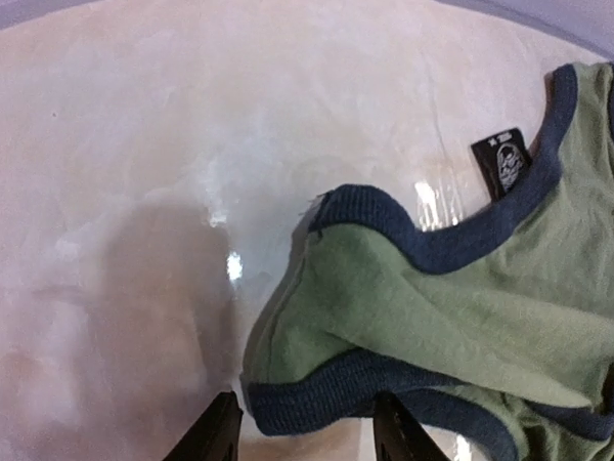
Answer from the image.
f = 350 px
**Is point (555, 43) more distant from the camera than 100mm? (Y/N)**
Y

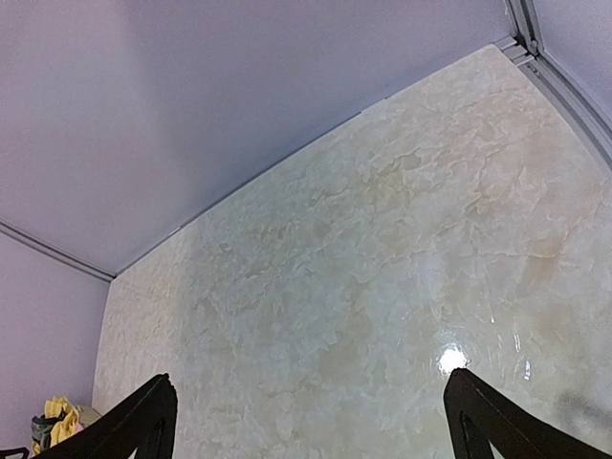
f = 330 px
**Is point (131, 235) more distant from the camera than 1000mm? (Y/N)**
N

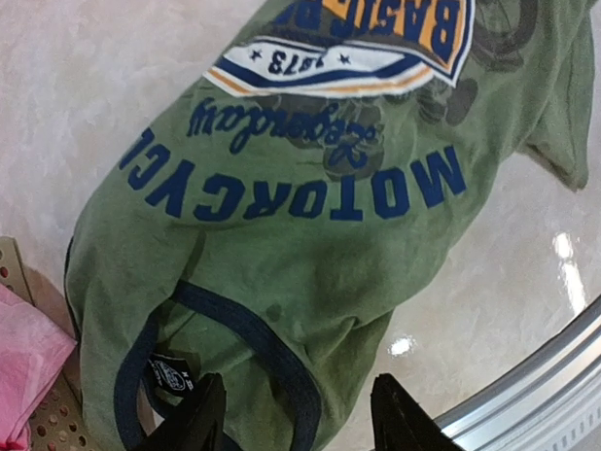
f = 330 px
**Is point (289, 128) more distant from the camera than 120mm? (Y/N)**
Y

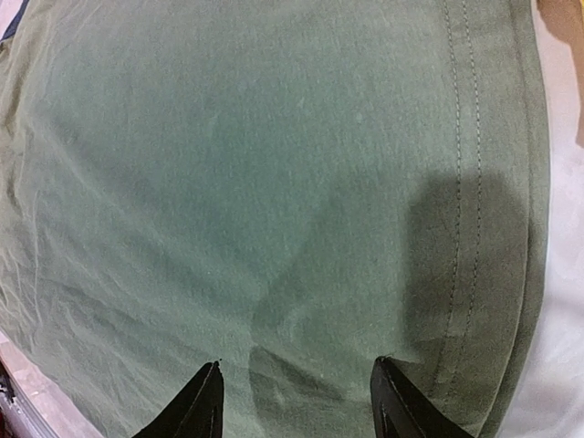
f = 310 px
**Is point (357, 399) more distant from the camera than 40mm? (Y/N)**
Y

